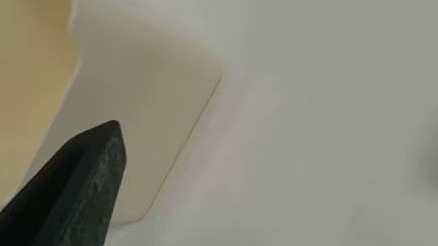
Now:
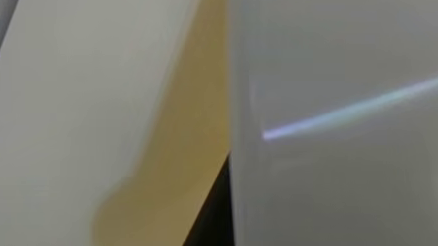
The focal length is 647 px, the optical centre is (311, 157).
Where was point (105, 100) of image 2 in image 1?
out of view
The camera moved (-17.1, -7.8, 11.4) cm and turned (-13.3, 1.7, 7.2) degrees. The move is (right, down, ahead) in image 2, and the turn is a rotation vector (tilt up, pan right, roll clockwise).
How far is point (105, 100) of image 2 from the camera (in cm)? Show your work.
Match in image 1: out of view, so can't triangulate
Estimated depth ~ 31.9 cm
